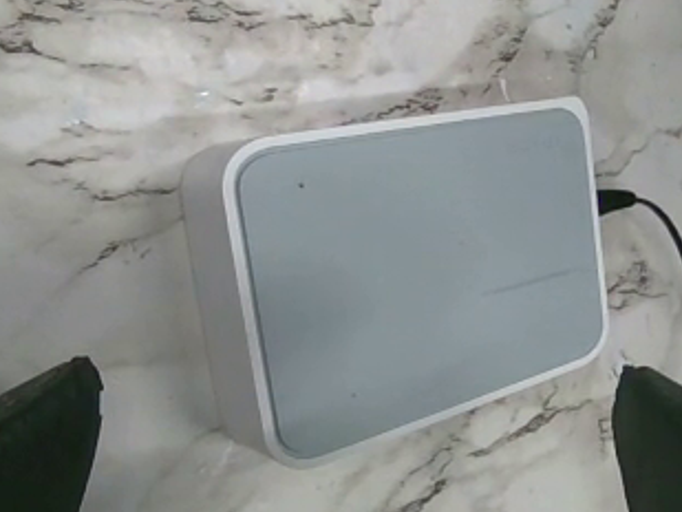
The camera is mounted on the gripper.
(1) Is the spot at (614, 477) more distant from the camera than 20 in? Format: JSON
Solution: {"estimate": false}
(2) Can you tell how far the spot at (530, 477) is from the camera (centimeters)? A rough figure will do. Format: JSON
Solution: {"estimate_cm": 24}
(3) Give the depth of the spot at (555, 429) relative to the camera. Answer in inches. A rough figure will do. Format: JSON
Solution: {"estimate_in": 10}
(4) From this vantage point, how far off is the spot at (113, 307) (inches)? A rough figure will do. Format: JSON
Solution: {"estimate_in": 7}
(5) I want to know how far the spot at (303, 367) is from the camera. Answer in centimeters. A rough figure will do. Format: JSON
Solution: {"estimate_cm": 18}
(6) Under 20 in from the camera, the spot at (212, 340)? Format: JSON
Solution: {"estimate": true}
